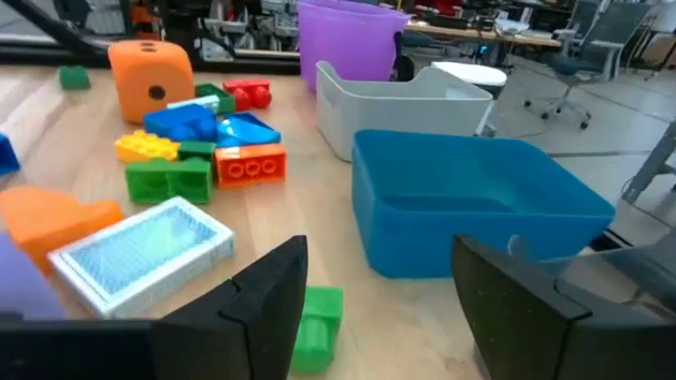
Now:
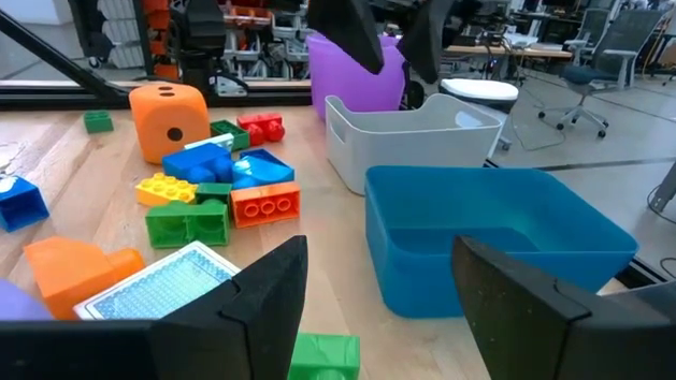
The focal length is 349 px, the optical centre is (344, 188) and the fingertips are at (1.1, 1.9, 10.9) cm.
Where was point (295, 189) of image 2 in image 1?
[281, 151]
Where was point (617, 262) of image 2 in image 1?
[591, 229]
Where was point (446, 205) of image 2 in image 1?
[434, 172]
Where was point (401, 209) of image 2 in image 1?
[389, 175]
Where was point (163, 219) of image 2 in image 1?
[144, 175]
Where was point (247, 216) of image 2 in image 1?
[231, 176]
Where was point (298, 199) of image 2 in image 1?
[284, 162]
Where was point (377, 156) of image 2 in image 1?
[367, 120]
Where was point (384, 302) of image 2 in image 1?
[369, 264]
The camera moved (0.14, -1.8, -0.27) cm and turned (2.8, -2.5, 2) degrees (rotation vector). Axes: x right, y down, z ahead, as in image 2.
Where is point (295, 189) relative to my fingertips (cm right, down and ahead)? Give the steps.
Same point in image 1: (281, 151)
Lens distortion: small
With the camera's turn undone = (281, 151) rotated by (-2.8, 2.5, -2) degrees = (296, 170)
Shift in y = 170 - 189 = -19 px
Pixels from centre = 170 - 188 = -18 px
Depth = (focal length × move down - pixels from centre × move ahead) / shift = (349 × (-1.8) - (-18) × (-0.27)) / (-19) = (-628.2 - 4.86) / (-19) = -633.06 / (-19) = 33.3 cm
Right of the camera = (x - centre x) × depth / focal length = (295 - 344) × 33.3 / 349 = -4.7 cm
Down from the camera = (y - centre y) × depth / focal length = (189 - 188) × 33.3 / 349 = 0.1 cm
From the fingertips = (right, down, depth) - fingertips = (-4.7, 0.1, 33.3) - (1.1, 1.9, 10.9) = (-5.8, -1.8, 22.4) cm
Between the fingers? no
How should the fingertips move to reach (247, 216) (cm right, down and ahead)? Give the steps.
Same point in image 1: (231, 176)
Lens distortion: small
With the camera's turn undone = (231, 176) rotated by (-2.8, 2.5, -2) degrees = (248, 197)
Shift in y = 197 - 216 = -19 px
Pixels from centre = 197 - 188 = 9 px
Depth = (focal length × move down - pixels from centre × move ahead) / shift = (349 × (-1.8) - 9 × (-0.27)) / (-19) = (-628.2 - (-2.43)) / (-19) = -625.77 / (-19) = 32.9 cm
Right of the camera = (x - centre x) × depth / focal length = (247 - 344) × 32.9 / 349 = -9.1 cm
Down from the camera = (y - centre y) × depth / focal length = (216 - 188) × 32.9 / 349 = 2.6 cm
From the fingertips = (right, down, depth) - fingertips = (-9.1, 2.6, 32.9) - (1.1, 1.9, 10.9) = (-10.2, 0.7, 22.0) cm
Between the fingers? no
